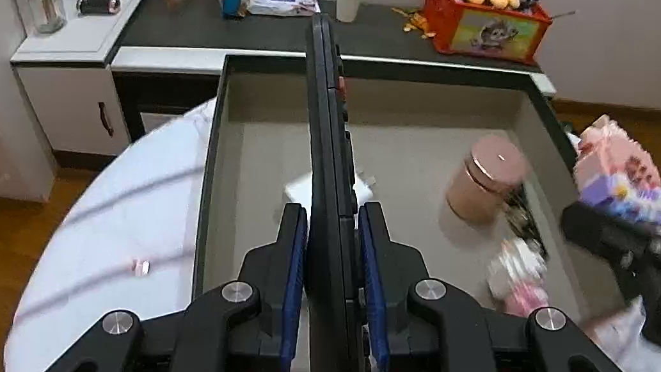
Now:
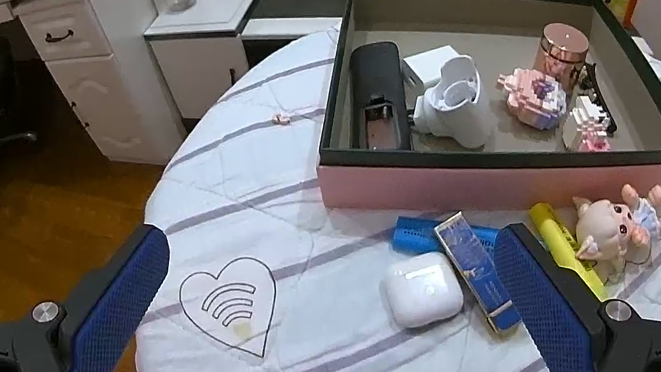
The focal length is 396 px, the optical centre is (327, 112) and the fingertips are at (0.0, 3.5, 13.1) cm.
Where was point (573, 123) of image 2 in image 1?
[503, 275]
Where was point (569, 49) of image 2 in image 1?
[503, 179]
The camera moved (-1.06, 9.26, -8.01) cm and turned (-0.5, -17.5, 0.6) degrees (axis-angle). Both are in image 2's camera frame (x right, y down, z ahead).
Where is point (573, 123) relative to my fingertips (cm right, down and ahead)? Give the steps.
In image 1: (503, 275)
Lens distortion: too large to triangulate
Depth by eye ≈ 25.7 cm
Right of the camera ≈ 18.5 cm
Down from the camera ≈ 0.8 cm
Offset = (right, down, depth) - fingertips = (18.5, 0.8, 25.7) - (0.0, 3.5, 13.1) = (18.5, -2.7, 12.6) cm
Between the fingers? no
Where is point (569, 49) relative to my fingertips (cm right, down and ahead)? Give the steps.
In image 1: (503, 179)
Lens distortion: too large to triangulate
Depth by eye ≈ 28.3 cm
Right of the camera ≈ 20.2 cm
Down from the camera ≈ -5.3 cm
Offset = (right, down, depth) - fingertips = (20.2, -5.3, 28.3) - (0.0, 3.5, 13.1) = (20.2, -8.8, 15.2) cm
Between the fingers? no
